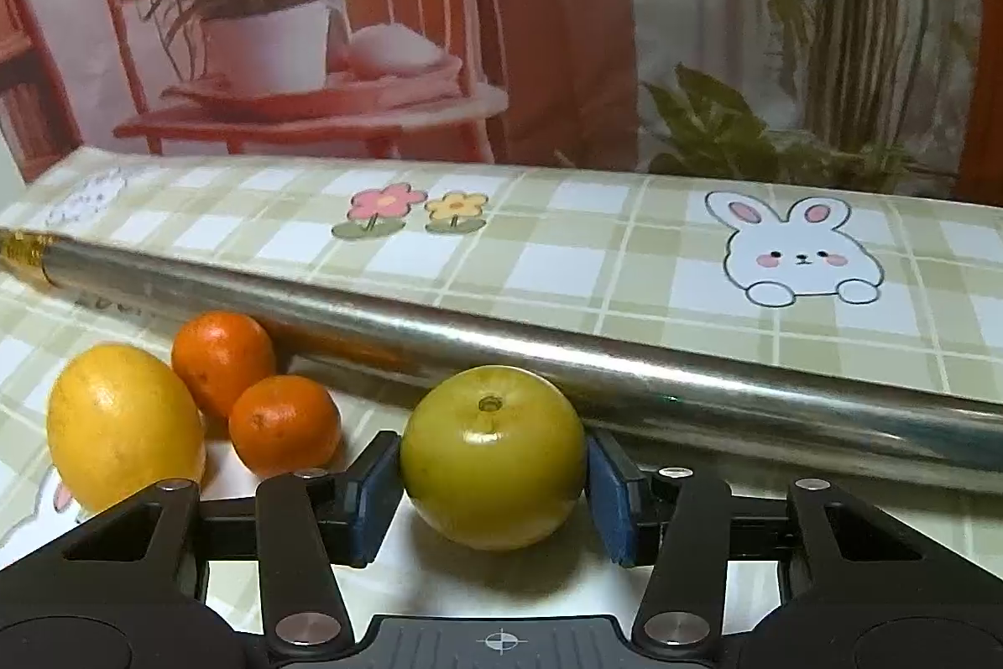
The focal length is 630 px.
Question: Which way would a fan aimed from the lemon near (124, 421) at the green round fruit near (492, 444) push the air, right or left as seen by the camera? Answer in JSON.
Answer: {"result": "right"}

Question: Suppose I rotate this shot 90° clockwise to make it portrait. Will the lemon sit lower or higher in the frame than the green round fruit near (492, 444)? Answer in JSON.
Answer: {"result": "higher"}

